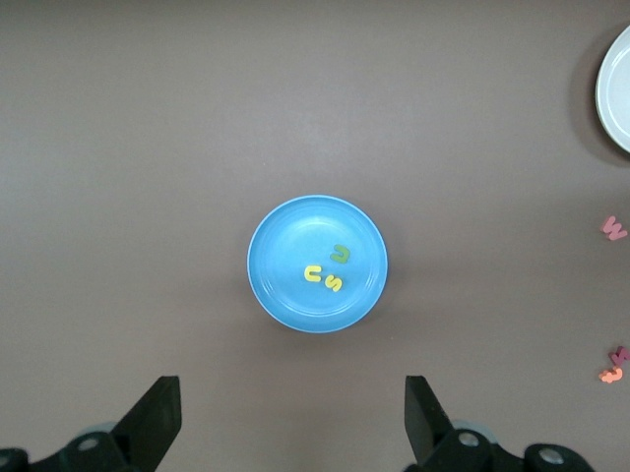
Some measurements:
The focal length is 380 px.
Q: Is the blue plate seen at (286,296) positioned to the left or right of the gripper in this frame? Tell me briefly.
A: Hmm, left.
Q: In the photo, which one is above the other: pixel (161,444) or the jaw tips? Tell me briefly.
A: In the photo, the jaw tips are above pixel (161,444).
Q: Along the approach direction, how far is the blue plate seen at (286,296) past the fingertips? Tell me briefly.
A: About 15.5 inches along the axis.
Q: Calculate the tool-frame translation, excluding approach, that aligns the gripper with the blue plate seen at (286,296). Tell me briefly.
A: It's 1.4 inches to the left and 2.2 inches down.
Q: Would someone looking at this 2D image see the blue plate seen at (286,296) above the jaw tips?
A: Yes.
